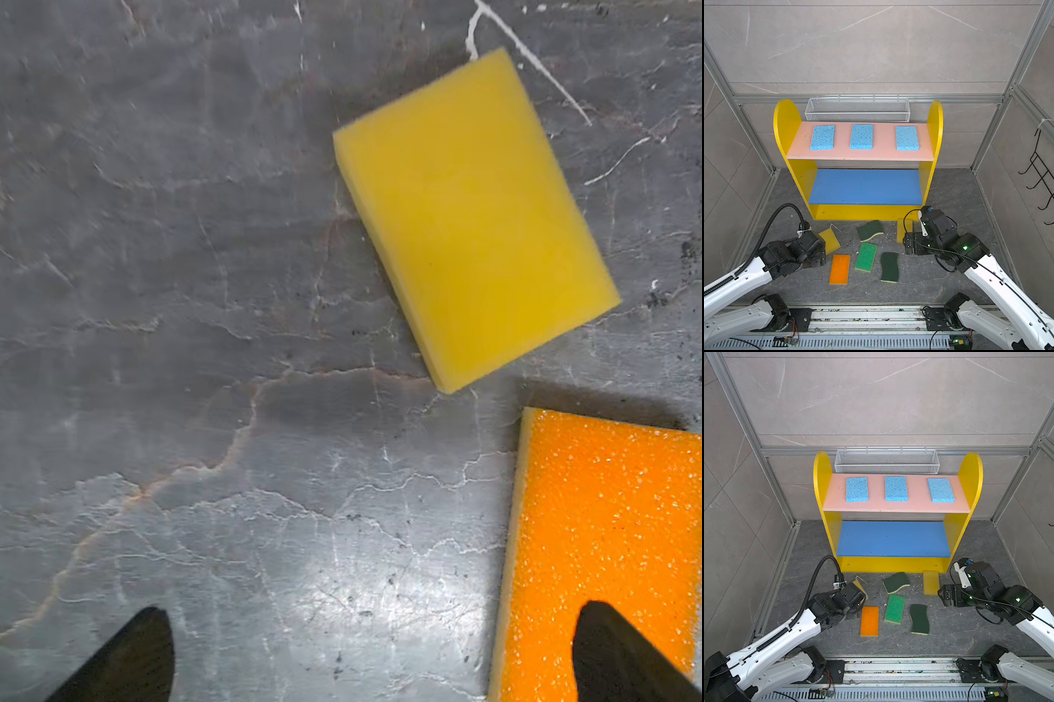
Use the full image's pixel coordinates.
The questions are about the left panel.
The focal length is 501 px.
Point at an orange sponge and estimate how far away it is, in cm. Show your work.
Location: (604, 551)
Edges: (503, 572), (701, 596)
Size in pixels = sqrt((701 - 503)^2 + (596 - 572)^2) = 199 px
True size ≈ 7.2 cm
Depth = focal length * true size / size in pixels = 501 * 7.2 / 199 = 18.1 cm
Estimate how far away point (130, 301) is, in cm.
21.0
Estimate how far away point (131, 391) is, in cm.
20.9
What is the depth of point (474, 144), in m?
0.181
